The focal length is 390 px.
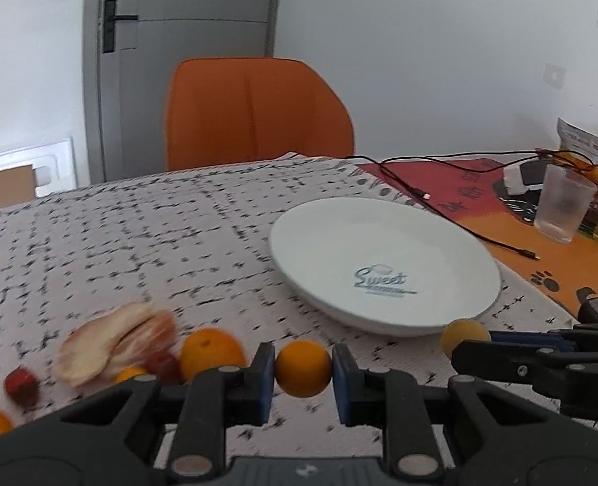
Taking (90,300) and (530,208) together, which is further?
(530,208)

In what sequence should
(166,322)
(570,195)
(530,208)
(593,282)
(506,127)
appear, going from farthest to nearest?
(506,127)
(530,208)
(570,195)
(593,282)
(166,322)

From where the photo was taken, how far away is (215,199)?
18.04 inches

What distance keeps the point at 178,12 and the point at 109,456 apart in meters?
1.771

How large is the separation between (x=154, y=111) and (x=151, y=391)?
172.1 cm

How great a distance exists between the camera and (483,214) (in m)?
0.535

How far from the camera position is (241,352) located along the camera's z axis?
0.739 ft

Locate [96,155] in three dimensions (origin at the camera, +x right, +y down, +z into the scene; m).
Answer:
(-0.895, -0.395, 1.509)

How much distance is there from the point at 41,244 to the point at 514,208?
68.5 cm

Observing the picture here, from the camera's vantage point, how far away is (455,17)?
87.1 cm

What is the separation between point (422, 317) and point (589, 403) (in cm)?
19.6

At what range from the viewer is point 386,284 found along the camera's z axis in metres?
0.336

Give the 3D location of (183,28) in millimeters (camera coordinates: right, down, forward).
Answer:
(-508, -944, 1454)

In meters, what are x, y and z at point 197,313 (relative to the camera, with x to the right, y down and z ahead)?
(-0.078, 0.054, 0.288)

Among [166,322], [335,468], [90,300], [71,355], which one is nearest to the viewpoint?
[335,468]

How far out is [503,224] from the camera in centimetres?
51.3

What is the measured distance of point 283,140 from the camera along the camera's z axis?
2.965 feet

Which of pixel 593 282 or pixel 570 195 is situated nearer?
pixel 593 282

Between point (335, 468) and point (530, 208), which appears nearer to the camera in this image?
point (335, 468)

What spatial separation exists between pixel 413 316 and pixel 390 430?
242 mm

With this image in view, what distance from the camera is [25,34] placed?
1096 millimetres

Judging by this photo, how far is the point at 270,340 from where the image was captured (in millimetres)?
269

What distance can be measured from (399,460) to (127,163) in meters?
1.788
